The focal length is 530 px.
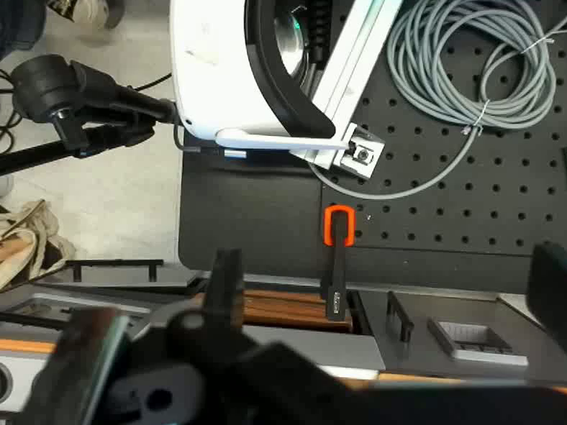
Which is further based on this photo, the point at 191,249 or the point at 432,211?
the point at 191,249

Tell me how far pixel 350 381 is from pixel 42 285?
0.752m

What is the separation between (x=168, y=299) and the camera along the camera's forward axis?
3.458 ft

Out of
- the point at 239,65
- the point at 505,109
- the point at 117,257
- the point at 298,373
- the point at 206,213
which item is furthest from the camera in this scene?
the point at 117,257

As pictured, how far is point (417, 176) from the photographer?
50.9 cm

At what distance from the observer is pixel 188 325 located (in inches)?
4.45

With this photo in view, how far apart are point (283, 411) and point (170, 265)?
3.870 ft

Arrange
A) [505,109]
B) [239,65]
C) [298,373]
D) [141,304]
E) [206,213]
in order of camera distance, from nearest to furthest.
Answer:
[298,373]
[239,65]
[505,109]
[206,213]
[141,304]

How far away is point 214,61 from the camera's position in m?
0.408

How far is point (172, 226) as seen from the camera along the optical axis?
4.199 ft

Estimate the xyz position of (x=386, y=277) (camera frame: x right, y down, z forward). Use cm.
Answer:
(10.3, 6.6, 52.6)

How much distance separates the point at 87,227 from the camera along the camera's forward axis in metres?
1.312

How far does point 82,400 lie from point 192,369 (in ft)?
0.075

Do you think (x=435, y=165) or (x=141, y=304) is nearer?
(x=435, y=165)

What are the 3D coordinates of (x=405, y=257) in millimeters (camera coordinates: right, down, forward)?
(121, 44, 522)

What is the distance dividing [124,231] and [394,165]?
0.934 m

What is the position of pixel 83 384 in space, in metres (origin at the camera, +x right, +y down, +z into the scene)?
(-0.036, 0.031, 0.095)

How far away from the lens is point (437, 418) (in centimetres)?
8.8

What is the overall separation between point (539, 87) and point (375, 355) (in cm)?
44.1

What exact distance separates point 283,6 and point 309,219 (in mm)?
204

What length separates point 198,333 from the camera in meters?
0.111

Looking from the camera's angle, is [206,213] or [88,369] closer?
[88,369]

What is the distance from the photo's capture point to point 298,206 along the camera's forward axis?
1.751 ft
